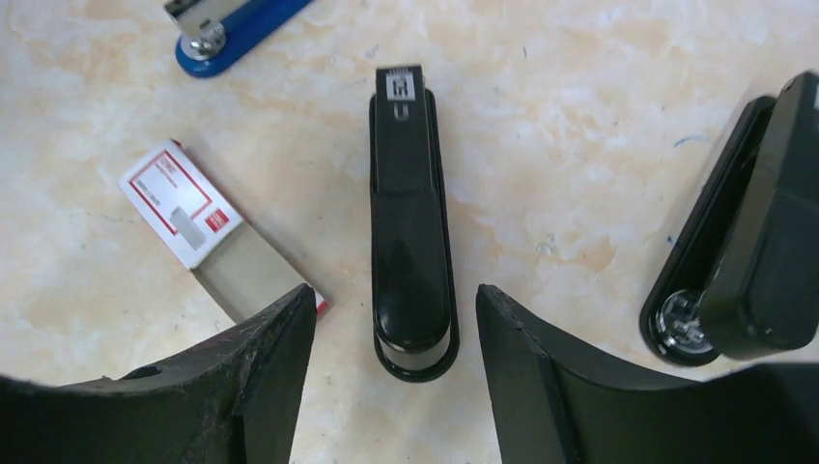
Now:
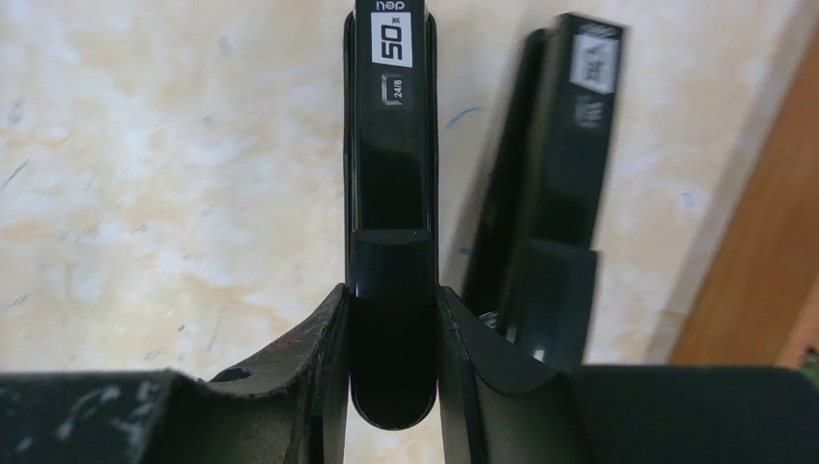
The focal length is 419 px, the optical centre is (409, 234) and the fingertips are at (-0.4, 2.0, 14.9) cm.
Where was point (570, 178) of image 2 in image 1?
[814, 159]
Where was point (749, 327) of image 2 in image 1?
out of view
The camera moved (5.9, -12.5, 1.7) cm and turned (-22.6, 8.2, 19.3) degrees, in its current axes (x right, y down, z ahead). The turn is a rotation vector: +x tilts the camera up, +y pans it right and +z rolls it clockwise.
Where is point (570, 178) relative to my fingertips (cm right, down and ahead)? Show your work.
Match in image 1: (814, 159)
Lens distortion: small
Corrected for the turn = (814, 159) rotated by (22.6, -8.2, -19.3) degrees = (708, -154)
Parallax in y = -154 - 178 = -332 px
Pixels from centre = -154 - 234 = -388 px
Depth = (focal length * move down - pixels from centre * move ahead) / parallax = (419 * (-12.5) - (-388) * 1.7) / (-332) = (-5237.5 - (-659.6)) / (-332) = -4577.9 / (-332) = 13.8 cm
Right of the camera = (x - centre x) * depth / focal length = (570 - 409) * 13.8 / 419 = 5.3 cm
Down from the camera = (y - centre y) * depth / focal length = (178 - 234) * 13.8 / 419 = -1.8 cm
From the fingertips = (right, down, depth) - fingertips = (5.3, -1.8, 13.8) - (-0.4, 2.0, 14.9) = (5.7, -3.8, -1.1) cm
Would the fingertips close on that exact spot? no
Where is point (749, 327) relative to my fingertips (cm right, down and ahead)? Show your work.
Match in image 1: out of view, so can't triangulate
Depth ≈ 16.2 cm
Right of the camera ≈ 13.4 cm
Down from the camera ≈ 3.6 cm
From the fingertips = (right, down, depth) - fingertips = (13.4, 3.6, 16.2) - (-0.4, 2.0, 14.9) = (13.8, 1.6, 1.3) cm
Would the fingertips close on that exact spot? no
